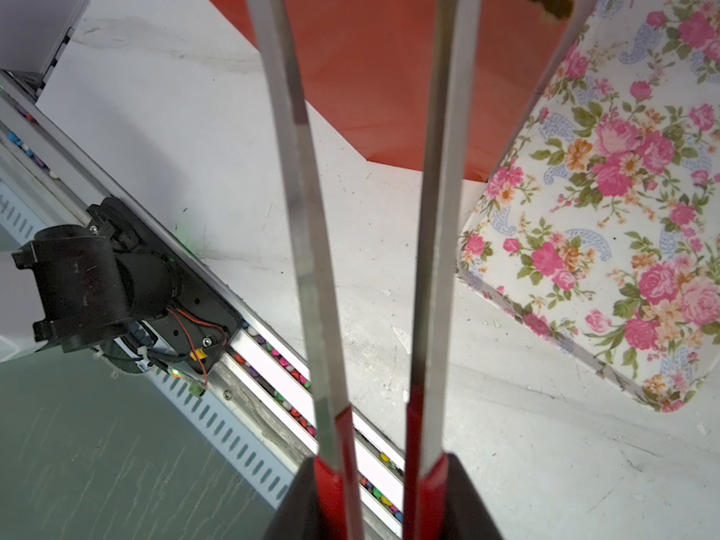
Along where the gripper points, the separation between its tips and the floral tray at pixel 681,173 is 25.6 centimeters.
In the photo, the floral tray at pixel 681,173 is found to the right of the gripper.
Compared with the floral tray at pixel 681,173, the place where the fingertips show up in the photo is lower.
